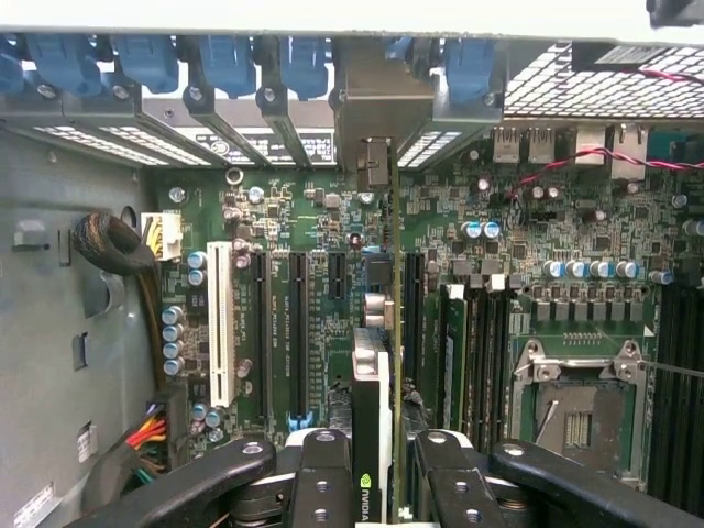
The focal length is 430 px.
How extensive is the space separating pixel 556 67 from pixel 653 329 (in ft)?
0.582

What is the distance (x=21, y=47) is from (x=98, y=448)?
15.8cm

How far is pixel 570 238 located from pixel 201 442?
232 millimetres

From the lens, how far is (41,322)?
0.500ft

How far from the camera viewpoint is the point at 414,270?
23.0 centimetres

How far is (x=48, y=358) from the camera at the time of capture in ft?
0.513

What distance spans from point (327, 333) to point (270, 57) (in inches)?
6.02

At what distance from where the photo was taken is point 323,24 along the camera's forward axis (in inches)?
3.11

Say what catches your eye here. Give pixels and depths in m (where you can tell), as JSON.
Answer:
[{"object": "motherboard", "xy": [297, 220], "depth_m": 0.231}, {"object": "gpu", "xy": [374, 381]}]

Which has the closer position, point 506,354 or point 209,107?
point 209,107

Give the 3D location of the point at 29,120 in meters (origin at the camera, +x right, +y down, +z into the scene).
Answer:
(-0.093, -0.043, 0.123)

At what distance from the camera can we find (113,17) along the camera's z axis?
78mm

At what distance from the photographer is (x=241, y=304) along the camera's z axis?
23.3cm

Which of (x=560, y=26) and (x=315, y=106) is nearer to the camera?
(x=560, y=26)

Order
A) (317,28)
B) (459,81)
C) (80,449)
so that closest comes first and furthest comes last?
1. (317,28)
2. (459,81)
3. (80,449)

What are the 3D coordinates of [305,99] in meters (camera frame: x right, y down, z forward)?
(-0.012, -0.046, 0.117)

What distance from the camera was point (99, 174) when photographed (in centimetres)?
18.6

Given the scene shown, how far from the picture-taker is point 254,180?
22.9 centimetres
